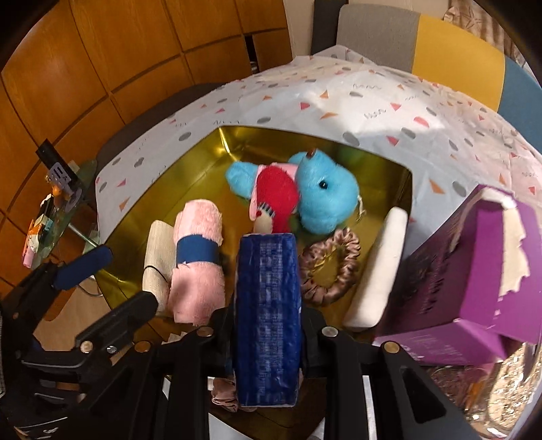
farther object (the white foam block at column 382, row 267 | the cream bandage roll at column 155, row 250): The cream bandage roll.
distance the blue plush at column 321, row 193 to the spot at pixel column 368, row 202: 89 mm.
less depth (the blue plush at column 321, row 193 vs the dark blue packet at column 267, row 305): The dark blue packet.
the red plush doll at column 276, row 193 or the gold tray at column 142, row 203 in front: The red plush doll.
